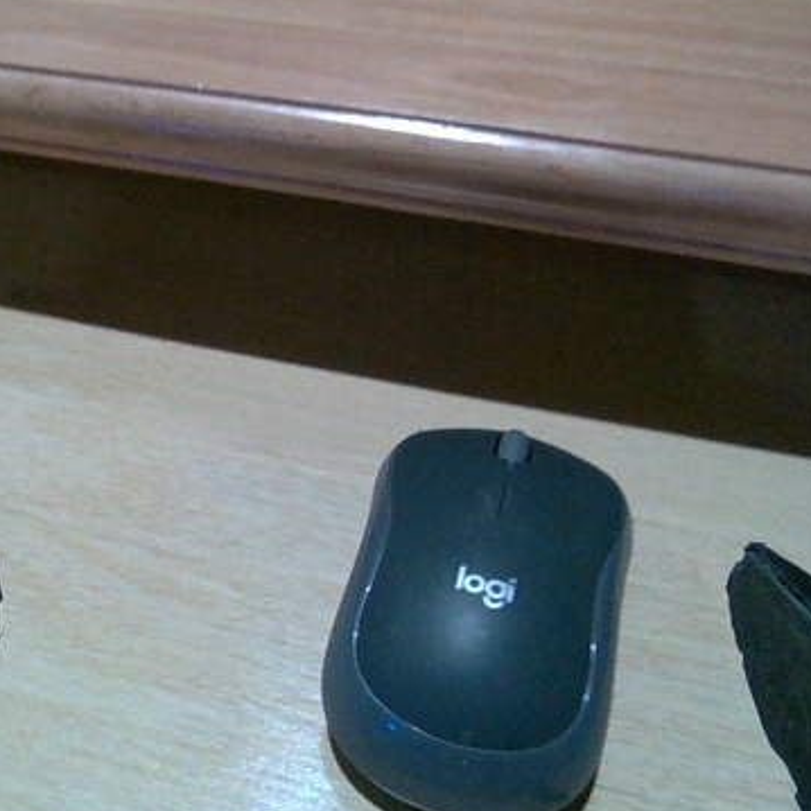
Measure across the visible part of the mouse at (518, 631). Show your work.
Real size ≈ 5.5 cm
Endpoints: (342, 599), (615, 649)
Size in pixels = √((615 − 342)² + (649 − 599)²) = 278 px
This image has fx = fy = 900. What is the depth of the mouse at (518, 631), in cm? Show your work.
Depth = focal length × real size ÷ size in pixels = 900 × 5.5 ÷ 278 = 17.8 cm
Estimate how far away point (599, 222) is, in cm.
21.0
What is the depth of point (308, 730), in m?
0.191
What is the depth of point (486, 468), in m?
0.203
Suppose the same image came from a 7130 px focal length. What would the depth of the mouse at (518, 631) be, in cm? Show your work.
Depth = focal length × real size ÷ size in pixels = 7130 × 5.5 ÷ 278 = 141.1 cm
